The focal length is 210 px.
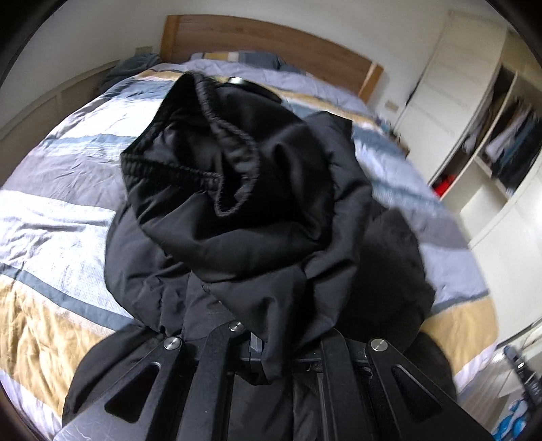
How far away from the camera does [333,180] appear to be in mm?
92

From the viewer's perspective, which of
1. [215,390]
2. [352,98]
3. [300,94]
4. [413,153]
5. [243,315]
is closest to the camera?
[215,390]

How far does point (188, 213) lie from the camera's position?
79 millimetres

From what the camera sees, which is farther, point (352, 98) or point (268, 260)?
point (352, 98)

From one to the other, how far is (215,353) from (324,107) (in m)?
1.31

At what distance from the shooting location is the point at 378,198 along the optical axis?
1.750 feet

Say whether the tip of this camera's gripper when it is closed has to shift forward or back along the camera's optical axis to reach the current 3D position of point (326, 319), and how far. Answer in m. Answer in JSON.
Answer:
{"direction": "back", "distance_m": 0.054}

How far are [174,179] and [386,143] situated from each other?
1219mm

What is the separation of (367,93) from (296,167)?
1.98 meters

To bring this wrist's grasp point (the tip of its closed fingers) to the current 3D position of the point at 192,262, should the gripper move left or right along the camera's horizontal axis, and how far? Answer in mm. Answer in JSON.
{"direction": "left", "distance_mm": 32}

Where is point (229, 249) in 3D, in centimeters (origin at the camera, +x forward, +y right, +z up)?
(7.6, -1.7, -0.7)

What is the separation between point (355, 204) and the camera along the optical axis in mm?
87

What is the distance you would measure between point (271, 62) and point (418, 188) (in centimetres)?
130.8

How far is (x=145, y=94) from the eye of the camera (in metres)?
0.61

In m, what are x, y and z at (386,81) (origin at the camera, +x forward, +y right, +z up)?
(1.373, 1.040, 1.395)

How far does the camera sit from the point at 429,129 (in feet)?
4.39

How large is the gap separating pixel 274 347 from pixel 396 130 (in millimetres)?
2378

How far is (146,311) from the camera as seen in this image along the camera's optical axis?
147mm

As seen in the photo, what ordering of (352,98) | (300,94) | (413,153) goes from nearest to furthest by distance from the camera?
(300,94) < (352,98) < (413,153)

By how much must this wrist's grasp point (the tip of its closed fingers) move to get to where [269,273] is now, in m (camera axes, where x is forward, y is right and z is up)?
(-0.052, -0.002, 0.019)

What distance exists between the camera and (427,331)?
302 millimetres

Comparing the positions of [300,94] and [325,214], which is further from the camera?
[300,94]

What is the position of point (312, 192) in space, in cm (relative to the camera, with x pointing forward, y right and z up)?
(8.6, 1.6, 1.6)

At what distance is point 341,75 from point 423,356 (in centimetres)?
189.0

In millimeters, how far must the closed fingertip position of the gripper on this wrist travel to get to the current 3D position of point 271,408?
126

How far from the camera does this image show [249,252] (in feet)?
0.25
